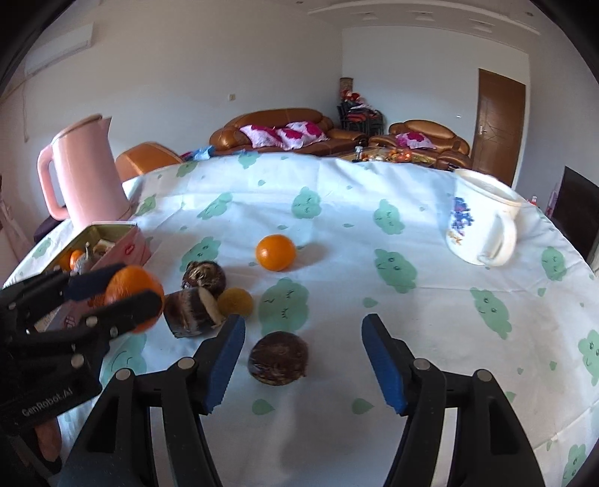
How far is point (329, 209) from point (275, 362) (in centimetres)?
25.0

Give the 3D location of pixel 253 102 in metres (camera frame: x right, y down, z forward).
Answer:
(-0.656, -2.096, 2.534)

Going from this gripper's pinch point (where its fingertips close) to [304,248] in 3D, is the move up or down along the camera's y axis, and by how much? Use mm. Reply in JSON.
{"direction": "up", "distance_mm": 48}

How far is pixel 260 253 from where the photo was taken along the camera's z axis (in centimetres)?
22.1

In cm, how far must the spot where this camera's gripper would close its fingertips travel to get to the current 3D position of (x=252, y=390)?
6.2

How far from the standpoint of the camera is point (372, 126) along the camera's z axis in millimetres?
3349

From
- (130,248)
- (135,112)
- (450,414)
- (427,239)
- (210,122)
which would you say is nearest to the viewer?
(450,414)

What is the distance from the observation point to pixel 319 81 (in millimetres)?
3150

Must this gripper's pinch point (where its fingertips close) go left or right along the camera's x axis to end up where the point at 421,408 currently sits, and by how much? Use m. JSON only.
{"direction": "right", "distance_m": 0.033}

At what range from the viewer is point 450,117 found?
2691 mm

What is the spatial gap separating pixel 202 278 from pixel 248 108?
10.310 feet

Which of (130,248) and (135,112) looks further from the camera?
(135,112)

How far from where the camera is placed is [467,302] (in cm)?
18.2

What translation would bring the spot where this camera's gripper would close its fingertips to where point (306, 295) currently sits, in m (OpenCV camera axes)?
(0.002, -0.004, 0.074)

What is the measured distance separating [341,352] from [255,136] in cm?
251.2

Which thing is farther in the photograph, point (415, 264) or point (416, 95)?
point (416, 95)

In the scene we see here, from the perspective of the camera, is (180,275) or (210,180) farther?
(210,180)

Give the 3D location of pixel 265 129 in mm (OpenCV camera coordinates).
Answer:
(-413, -1429, 2257)

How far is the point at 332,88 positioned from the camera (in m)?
3.425

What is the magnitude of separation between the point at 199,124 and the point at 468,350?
2922 millimetres

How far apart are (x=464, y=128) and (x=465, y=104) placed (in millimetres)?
440

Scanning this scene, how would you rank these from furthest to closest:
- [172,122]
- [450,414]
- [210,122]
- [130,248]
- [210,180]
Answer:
[210,122] > [172,122] > [210,180] > [130,248] > [450,414]

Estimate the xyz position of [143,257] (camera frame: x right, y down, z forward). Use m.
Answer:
(-0.201, 0.000, 0.242)

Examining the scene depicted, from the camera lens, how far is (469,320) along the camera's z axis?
165 mm

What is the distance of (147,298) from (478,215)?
0.995ft

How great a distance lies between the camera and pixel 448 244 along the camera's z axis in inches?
10.14

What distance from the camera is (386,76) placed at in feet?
9.719
